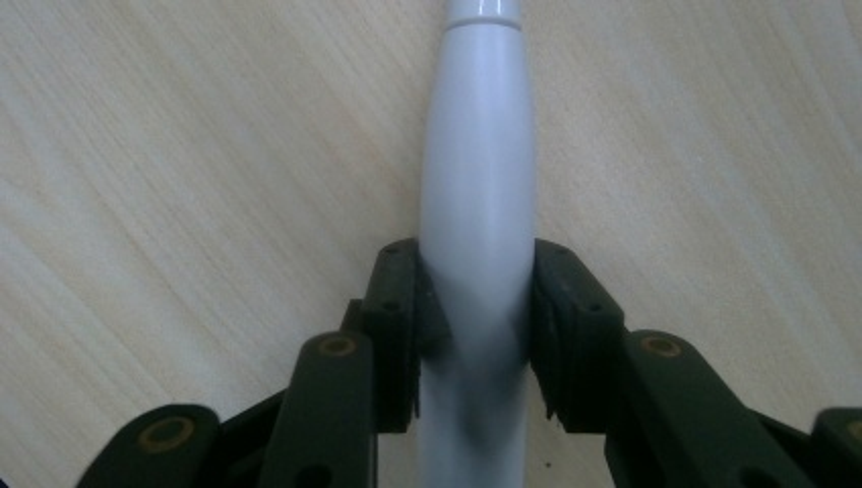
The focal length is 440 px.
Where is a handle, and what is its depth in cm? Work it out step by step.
Location: (478, 255)
Edges: (419, 243), (533, 243)
Apparent size = 533 - 419 = 114 px
Real size: about 2.2 cm
Depth = focal length * real size / apparent size = 440 * 2.2 / 114 = 8.5 cm
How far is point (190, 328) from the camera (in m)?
0.118
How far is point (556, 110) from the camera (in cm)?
11.0
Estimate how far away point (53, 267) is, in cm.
11.5
